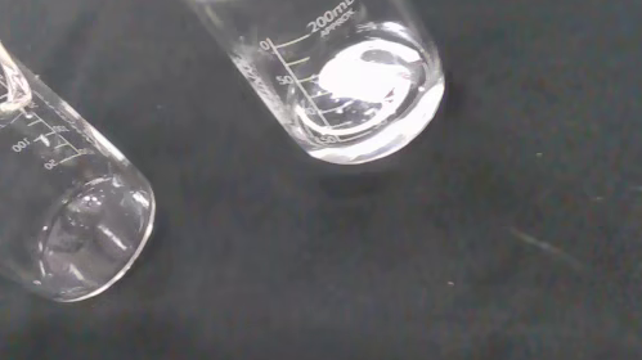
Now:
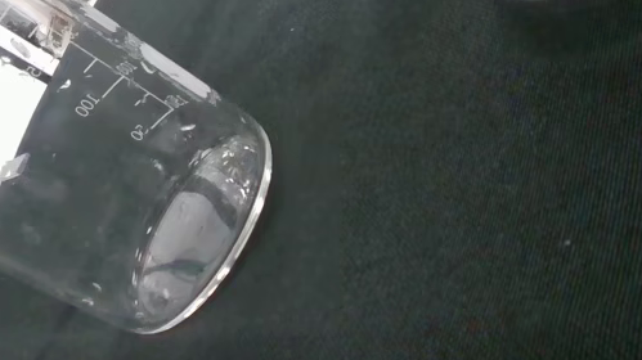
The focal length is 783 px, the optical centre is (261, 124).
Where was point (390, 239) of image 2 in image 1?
[242, 271]
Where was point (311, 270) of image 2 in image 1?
[192, 280]
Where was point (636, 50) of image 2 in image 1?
[367, 204]
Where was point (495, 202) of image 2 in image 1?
[300, 263]
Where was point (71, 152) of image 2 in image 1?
[56, 201]
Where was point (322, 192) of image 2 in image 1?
[195, 233]
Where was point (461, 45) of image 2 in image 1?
[282, 167]
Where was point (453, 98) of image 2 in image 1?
[278, 199]
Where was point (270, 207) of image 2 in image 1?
[157, 235]
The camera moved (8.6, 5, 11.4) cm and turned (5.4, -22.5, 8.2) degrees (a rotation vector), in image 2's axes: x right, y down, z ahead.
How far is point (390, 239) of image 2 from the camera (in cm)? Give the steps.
In image 1: (242, 271)
Lens distortion: small
Corrected for the turn = (242, 271) rotated by (-5.4, 22.5, -8.2) degrees = (596, 342)
Shift in x = 596 - 390 = 206 px
Pixels from centre = 596 - 261 = 335 px
Depth = (focal length × move right - pixels from centre × move ahead) / shift = (783 × 8.6 - 335 × 11.4) / 206 = (6733.8 - 3819) / 206 = 2914.8 / 206 = 14.1 cm
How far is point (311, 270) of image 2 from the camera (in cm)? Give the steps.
In image 1: (192, 280)
Lens distortion: small
Corrected for the turn = (192, 280) rotated by (-5.4, 22.5, -8.2) degrees = (540, 355)
Shift in x = 540 - 311 = 229 px
Pixels from centre = 540 - 261 = 279 px
Depth = (focal length × move right - pixels from centre × move ahead) / shift = (783 × 8.6 - 279 × 11.4) / 229 = (6733.8 - 3180.6) / 229 = 3553.2 / 229 = 15.5 cm
